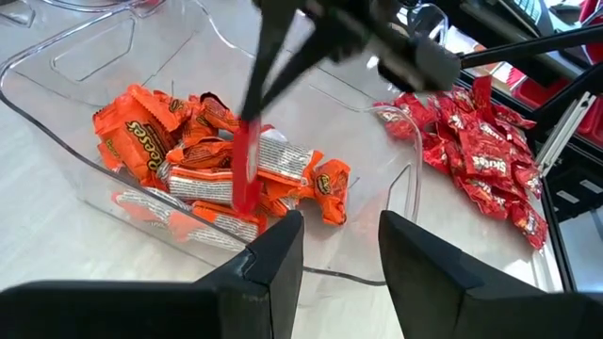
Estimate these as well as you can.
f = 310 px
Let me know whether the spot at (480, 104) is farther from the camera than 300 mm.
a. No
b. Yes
b. Yes
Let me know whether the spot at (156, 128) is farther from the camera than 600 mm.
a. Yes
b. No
b. No
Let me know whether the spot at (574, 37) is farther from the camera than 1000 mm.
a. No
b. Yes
a. No
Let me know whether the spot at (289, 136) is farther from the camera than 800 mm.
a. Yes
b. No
b. No
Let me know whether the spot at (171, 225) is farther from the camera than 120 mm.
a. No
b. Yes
b. Yes
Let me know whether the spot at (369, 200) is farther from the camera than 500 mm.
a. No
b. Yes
a. No
